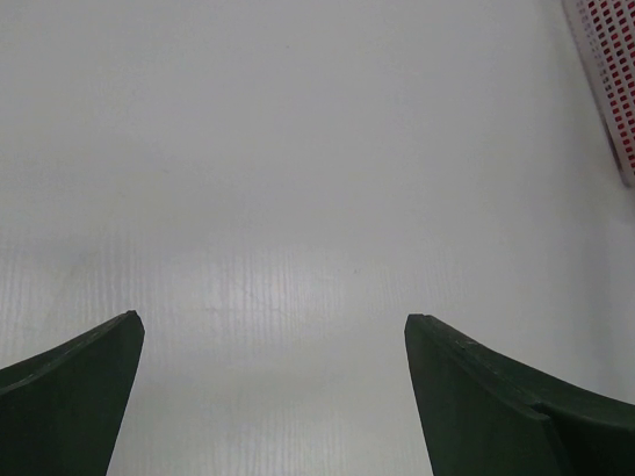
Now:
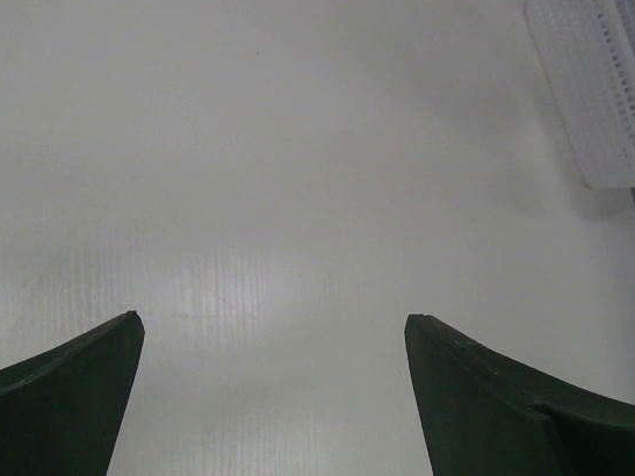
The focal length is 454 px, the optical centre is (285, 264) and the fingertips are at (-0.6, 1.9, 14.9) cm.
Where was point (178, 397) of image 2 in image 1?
[204, 390]
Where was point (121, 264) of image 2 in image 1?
[150, 256]
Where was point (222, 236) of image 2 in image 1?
[250, 231]
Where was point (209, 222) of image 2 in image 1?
[238, 217]
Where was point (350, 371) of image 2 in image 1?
[378, 369]
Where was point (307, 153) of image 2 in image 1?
[338, 151]
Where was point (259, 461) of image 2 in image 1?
[284, 456]
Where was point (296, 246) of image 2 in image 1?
[326, 243]
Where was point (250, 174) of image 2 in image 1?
[279, 170]
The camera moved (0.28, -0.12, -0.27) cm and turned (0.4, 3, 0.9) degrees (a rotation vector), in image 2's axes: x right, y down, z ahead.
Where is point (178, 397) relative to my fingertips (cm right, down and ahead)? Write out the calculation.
Match in image 1: (204, 390)
Lens distortion: small
Without the rotation = (204, 390) rotated by (-0.4, -3, -0.9) degrees = (181, 396)
Parallax in x = 181 - 178 = 3 px, too small to triangulate
Depth by eye ≈ 27.6 cm
Right of the camera = (x - centre x) * depth / focal length = (178 - 285) * 27.6 / 454 = -6.5 cm
Down from the camera = (y - centre y) * depth / focal length = (397 - 264) * 27.6 / 454 = 8.1 cm
From the fingertips = (right, down, depth) - fingertips = (-6.5, 8.1, 27.6) - (-0.6, 1.9, 14.9) = (-5.9, 6.2, 12.7) cm
Between the fingers? no
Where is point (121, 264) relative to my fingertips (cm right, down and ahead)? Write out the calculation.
Match in image 1: (150, 256)
Lens distortion: small
Without the rotation = (150, 256) rotated by (-0.4, -3, -0.9) degrees = (124, 261)
Parallax in x = 124 - 121 = 3 px, too small to triangulate
Depth by eye ≈ 27.5 cm
Right of the camera = (x - centre x) * depth / focal length = (121 - 285) * 27.5 / 454 = -9.9 cm
Down from the camera = (y - centre y) * depth / focal length = (264 - 264) * 27.5 / 454 = 0.0 cm
From the fingertips = (right, down, depth) - fingertips = (-9.9, 0.0, 27.5) - (-0.6, 1.9, 14.9) = (-9.3, -1.9, 12.6) cm
Between the fingers? no
